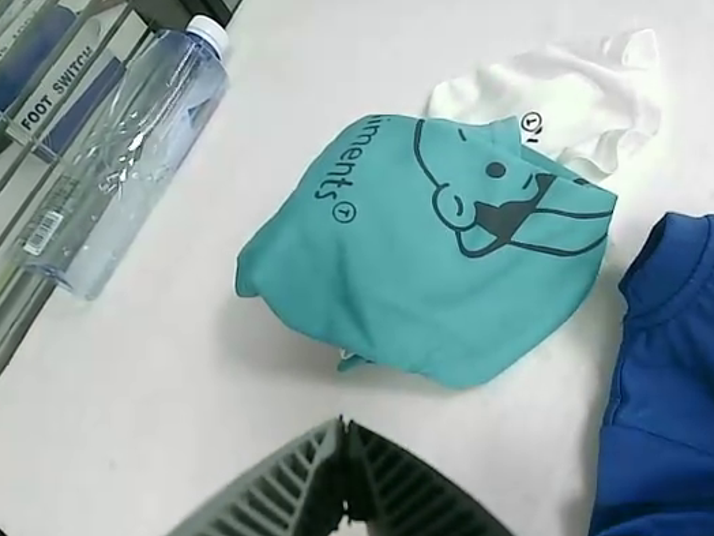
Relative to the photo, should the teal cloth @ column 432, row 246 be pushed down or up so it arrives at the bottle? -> Up
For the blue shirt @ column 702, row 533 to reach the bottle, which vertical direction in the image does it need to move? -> Up
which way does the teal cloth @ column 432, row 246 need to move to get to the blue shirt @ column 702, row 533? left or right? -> Right
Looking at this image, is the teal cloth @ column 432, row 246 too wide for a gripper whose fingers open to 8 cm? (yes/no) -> Yes
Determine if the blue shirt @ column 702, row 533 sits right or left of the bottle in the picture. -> Right
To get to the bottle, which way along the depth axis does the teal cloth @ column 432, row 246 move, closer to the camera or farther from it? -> Farther
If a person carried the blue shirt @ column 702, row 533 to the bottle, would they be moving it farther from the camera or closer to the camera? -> Farther
